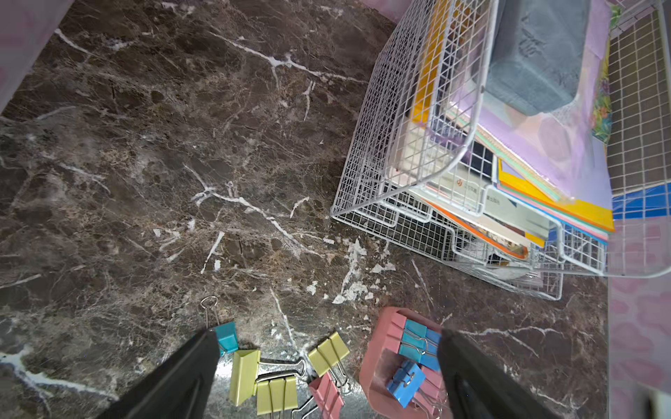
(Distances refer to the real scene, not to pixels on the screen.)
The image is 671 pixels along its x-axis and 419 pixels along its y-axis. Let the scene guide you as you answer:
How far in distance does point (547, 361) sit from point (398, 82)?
0.571 m

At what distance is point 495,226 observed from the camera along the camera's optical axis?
0.244 metres

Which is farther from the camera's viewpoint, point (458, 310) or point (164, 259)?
point (458, 310)

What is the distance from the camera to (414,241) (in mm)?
403

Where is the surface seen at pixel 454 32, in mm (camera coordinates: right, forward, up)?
(111, 205, 145)

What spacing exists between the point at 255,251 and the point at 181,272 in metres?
0.092

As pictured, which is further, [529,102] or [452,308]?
[452,308]

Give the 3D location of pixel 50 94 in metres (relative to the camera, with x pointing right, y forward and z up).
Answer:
(-0.338, 0.285, 0.131)

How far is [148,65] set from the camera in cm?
32.2

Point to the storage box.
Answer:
(376, 348)

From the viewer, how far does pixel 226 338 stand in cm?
28.6

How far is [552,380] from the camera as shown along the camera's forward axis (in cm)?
45.3

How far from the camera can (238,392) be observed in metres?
0.278

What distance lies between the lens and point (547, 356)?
0.458 m

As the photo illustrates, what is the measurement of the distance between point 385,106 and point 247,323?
31.2 centimetres

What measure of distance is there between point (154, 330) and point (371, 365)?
0.929 feet

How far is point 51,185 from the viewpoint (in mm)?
273

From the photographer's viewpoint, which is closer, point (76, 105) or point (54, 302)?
point (54, 302)
